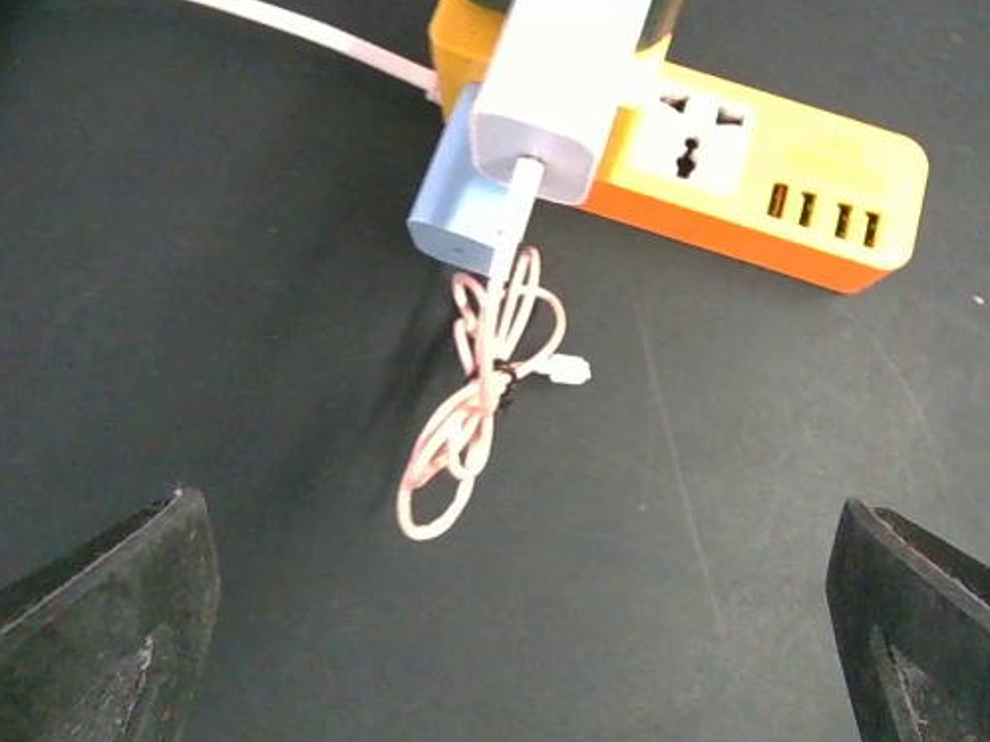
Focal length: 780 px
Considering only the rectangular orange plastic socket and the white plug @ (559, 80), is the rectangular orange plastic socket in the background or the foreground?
The background

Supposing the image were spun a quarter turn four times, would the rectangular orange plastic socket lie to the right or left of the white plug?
Right

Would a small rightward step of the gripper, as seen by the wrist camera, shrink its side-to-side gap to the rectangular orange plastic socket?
Yes

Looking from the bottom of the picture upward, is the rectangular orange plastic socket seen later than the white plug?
No

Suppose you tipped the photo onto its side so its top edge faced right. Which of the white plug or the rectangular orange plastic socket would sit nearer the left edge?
The rectangular orange plastic socket

